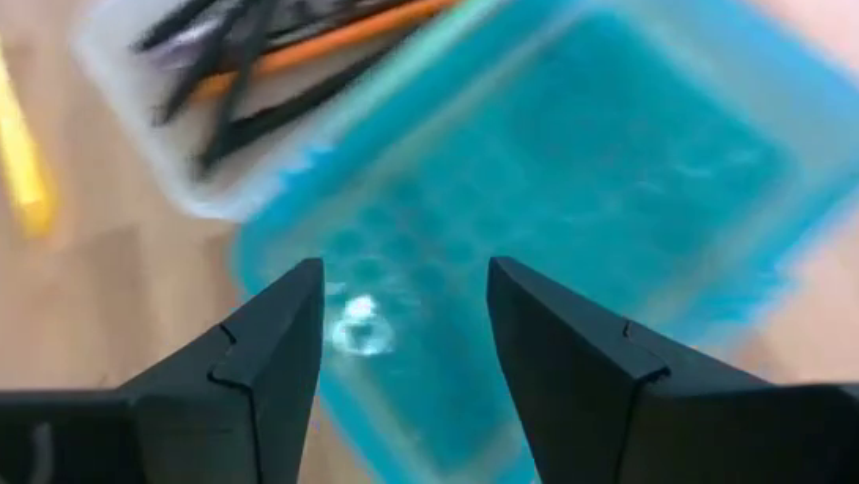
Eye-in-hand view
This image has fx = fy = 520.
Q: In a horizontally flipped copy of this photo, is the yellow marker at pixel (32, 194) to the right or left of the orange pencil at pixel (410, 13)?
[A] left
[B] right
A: [B] right
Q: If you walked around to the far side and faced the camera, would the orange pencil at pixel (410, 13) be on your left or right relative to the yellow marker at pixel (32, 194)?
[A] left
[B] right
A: [A] left
